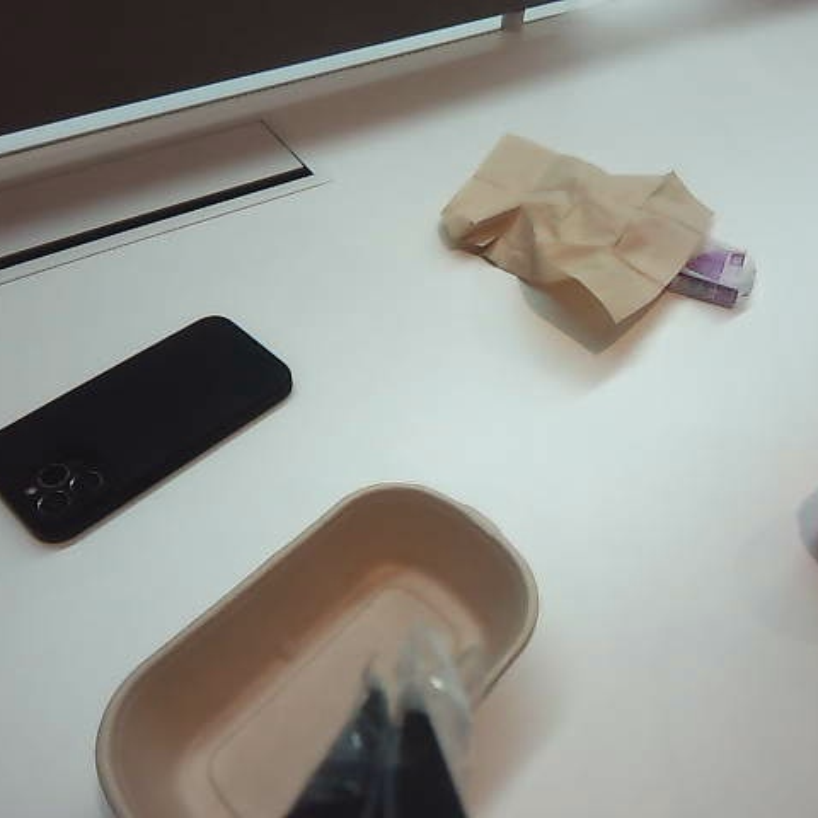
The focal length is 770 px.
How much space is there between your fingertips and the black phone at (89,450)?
15.3 in
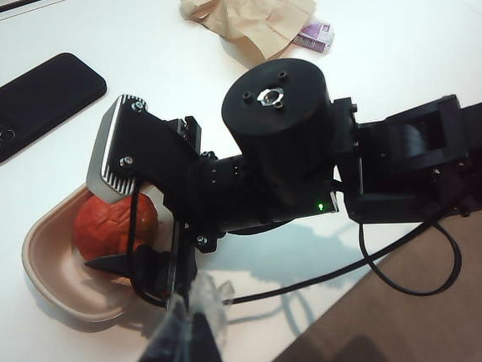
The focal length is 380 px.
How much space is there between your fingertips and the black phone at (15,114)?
16.5 in
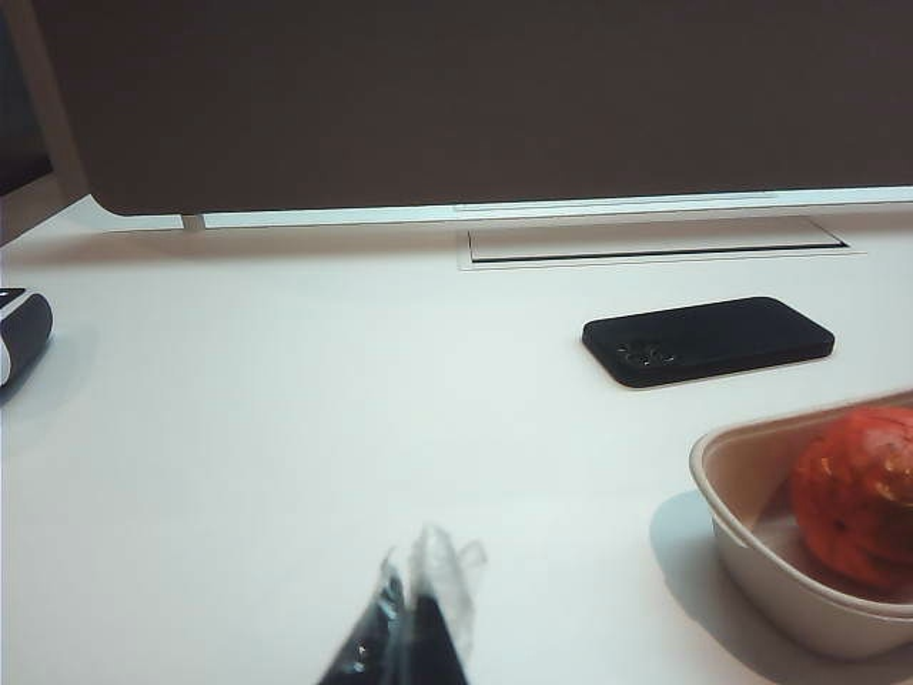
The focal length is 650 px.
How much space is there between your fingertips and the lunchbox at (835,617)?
7.7 in
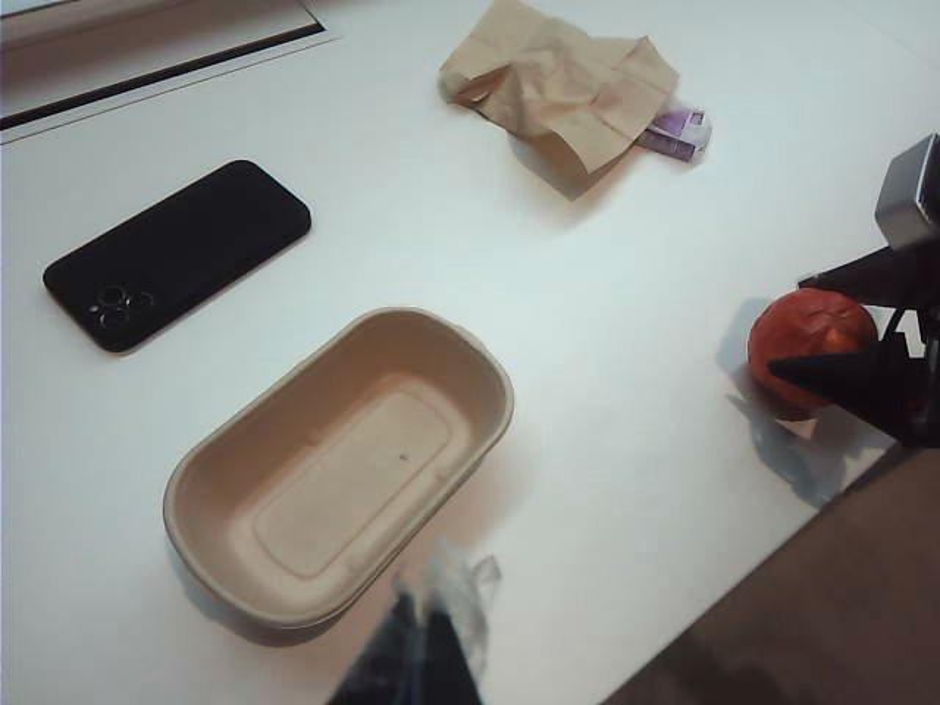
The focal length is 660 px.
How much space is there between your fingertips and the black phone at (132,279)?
16.3 in
